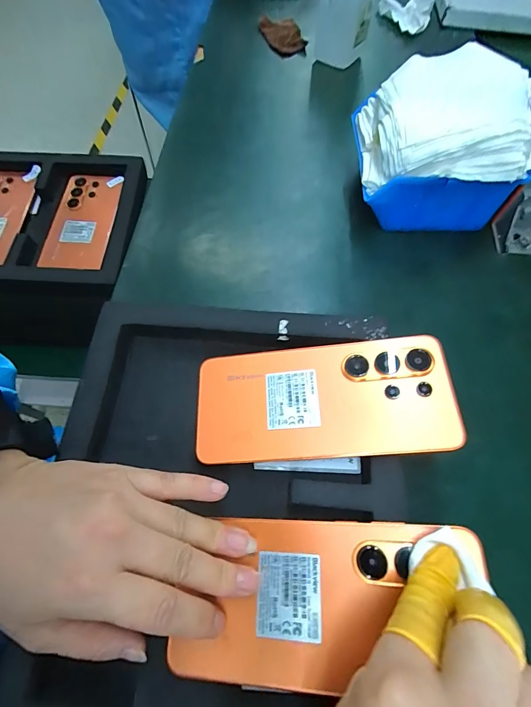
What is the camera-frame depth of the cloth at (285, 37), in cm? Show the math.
Opposite edges: (260, 20), (305, 52)
Physical size parallel to the image plane ≈ 7.6 cm
Size in pixels = √((305 − 260)² + (52 − 20)²) = 55 px
Focal length ≈ 340 px
Distance = focal length × physical size / size in pixels = 340 × 7.6 / 55 = 47.0 cm
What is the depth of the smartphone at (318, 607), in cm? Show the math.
Opposite edges: (169, 667), (437, 526)
Physical size parallel to the image plane ≈ 16.3 cm
Size in pixels = √((437 − 169)² + (667 − 526)²) = 303 px
Distance = focal length × physical size / size in pixels = 340 × 16.3 / 303 = 18.3 cm
